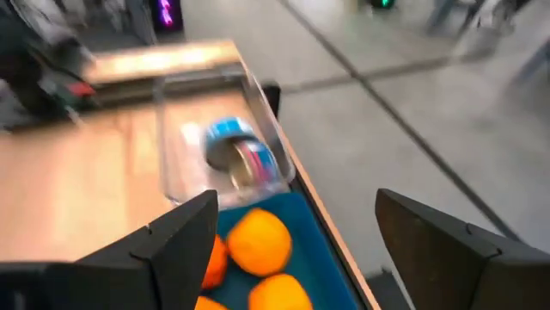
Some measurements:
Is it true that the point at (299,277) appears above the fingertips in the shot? No.
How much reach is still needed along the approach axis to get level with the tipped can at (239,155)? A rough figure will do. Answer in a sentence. The remaining forward travel before the fingers are even with the tipped can at (239,155) is 26 cm.
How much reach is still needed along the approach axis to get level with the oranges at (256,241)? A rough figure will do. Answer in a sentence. The remaining forward travel before the fingers are even with the oranges at (256,241) is 16 cm.
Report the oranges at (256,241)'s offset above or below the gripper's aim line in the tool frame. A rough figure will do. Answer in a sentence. The up/down move of the end effector in its own frame that lines it up with the oranges at (256,241) is 15 cm down.
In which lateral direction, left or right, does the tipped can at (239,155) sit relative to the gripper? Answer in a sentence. To grasp the tipped can at (239,155), the jaws have to slide left.
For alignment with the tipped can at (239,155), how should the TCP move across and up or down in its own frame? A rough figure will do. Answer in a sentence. The alignment correction needed for the tipped can at (239,155) in the gripper's frame is 6 cm left and 8 cm down.
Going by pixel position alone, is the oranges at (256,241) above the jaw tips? No.
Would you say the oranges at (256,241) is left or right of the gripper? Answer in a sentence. To line up with the oranges at (256,241), the gripper must shift left.
